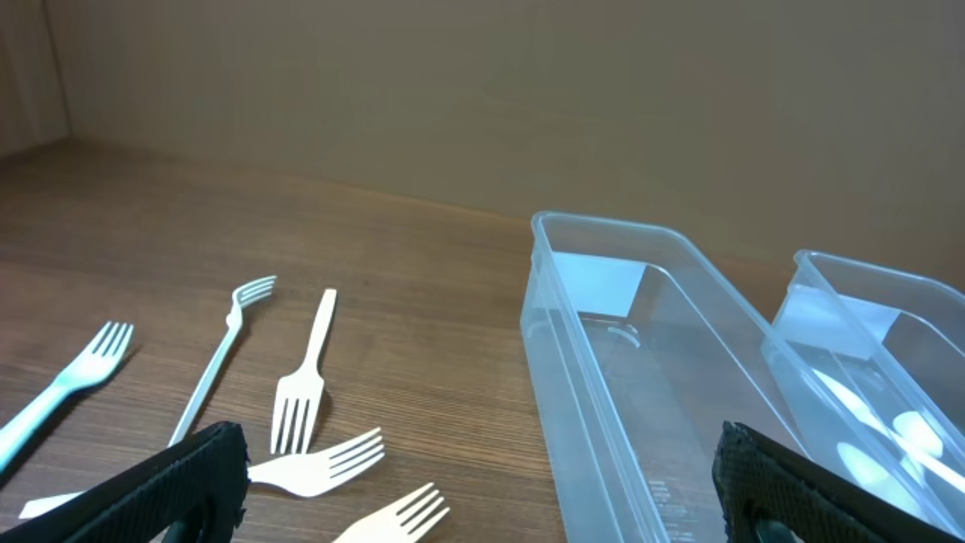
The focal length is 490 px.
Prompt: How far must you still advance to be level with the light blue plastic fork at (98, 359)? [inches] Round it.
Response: 7 inches in the pointing direction.

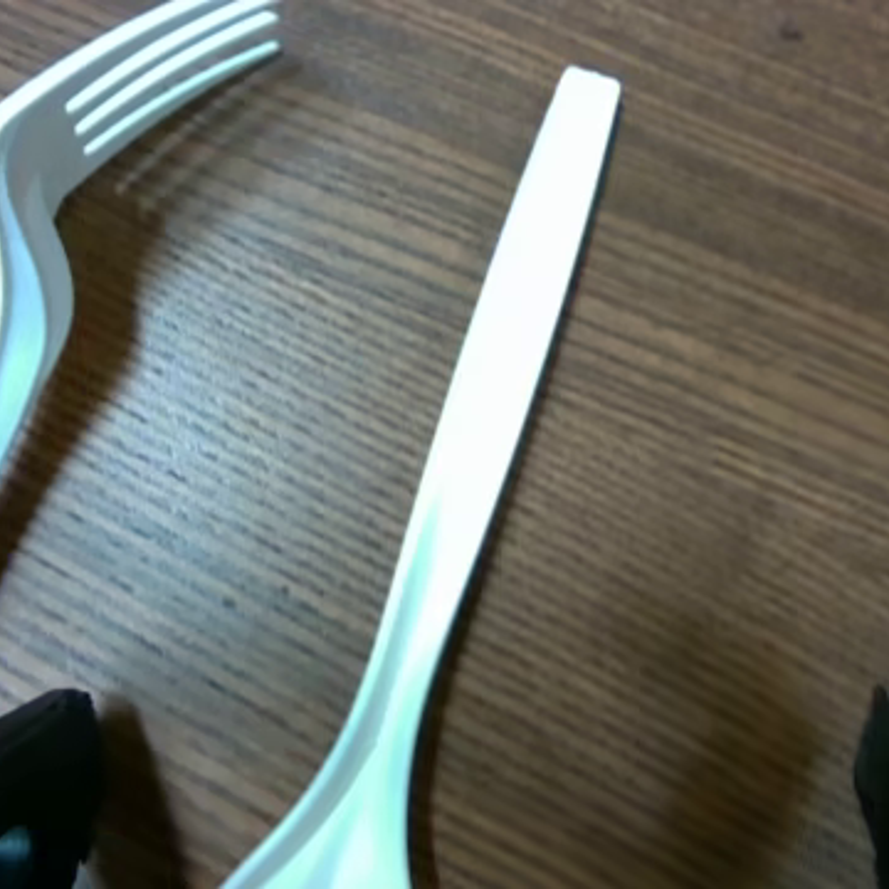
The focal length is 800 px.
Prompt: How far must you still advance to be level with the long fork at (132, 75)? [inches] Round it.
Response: 2 inches in the pointing direction.

